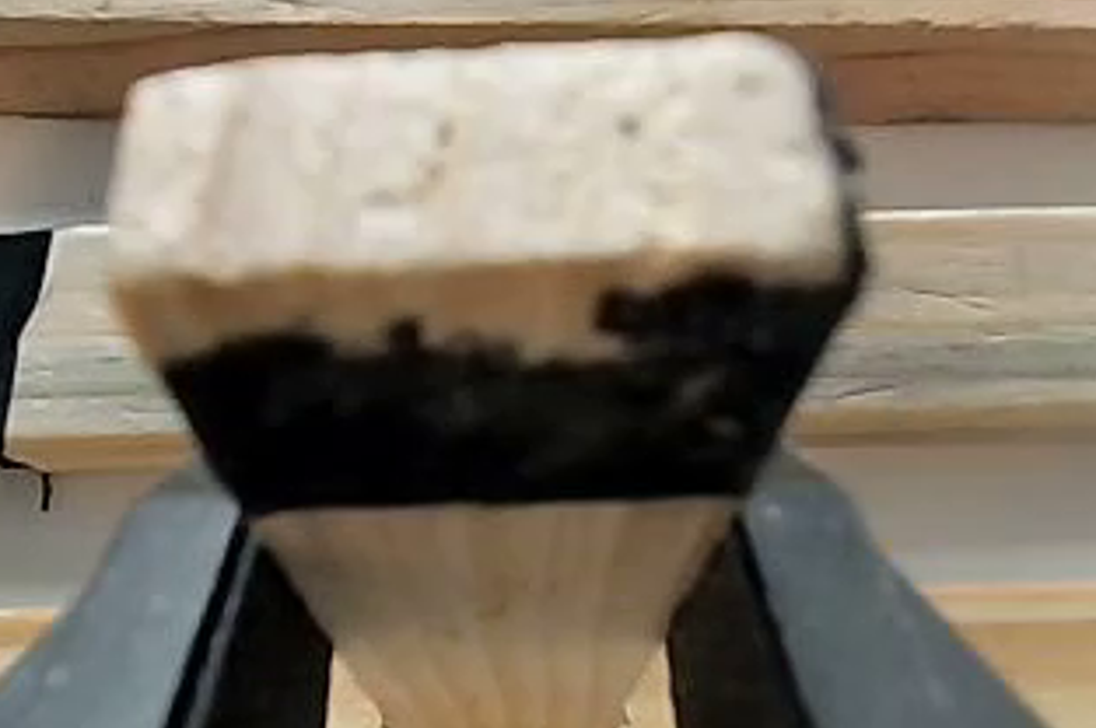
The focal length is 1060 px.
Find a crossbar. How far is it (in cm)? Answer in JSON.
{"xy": [491, 225], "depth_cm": 5.1}
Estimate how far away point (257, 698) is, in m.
0.068
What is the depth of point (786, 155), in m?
0.053
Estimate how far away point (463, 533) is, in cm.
6.3
